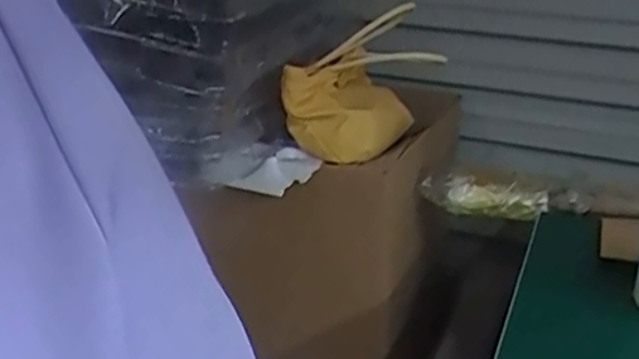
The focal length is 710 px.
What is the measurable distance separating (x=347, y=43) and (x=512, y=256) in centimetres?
40.3

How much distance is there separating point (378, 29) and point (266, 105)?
0.573 feet

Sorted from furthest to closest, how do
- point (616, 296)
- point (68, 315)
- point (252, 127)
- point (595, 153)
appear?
point (595, 153)
point (252, 127)
point (616, 296)
point (68, 315)

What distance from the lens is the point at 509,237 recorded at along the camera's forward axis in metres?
0.985

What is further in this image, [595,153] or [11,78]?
[595,153]

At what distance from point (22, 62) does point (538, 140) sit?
86.2 cm

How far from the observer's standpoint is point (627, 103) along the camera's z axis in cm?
89.0

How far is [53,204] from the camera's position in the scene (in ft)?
0.592

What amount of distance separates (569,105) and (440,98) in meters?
0.162

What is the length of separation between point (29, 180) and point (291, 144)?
0.579 metres

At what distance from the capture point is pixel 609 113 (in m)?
0.926

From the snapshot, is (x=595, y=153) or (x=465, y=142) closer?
(x=595, y=153)

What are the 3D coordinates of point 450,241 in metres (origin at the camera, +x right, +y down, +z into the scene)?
(0.203, 0.095, 1.104)

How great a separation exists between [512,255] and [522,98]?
0.723ft

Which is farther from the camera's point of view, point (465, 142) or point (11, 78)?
point (465, 142)

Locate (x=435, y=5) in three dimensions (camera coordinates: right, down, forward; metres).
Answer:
(0.165, -0.247, 1.015)

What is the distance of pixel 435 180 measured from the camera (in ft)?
2.598

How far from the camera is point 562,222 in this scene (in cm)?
71.3

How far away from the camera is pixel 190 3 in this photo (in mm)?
657

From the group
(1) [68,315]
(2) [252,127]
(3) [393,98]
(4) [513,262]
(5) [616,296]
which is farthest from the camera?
(4) [513,262]

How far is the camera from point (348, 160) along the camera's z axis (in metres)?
0.726

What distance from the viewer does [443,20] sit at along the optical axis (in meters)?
0.996

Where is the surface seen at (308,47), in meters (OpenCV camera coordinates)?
(-0.013, -0.153, 0.828)
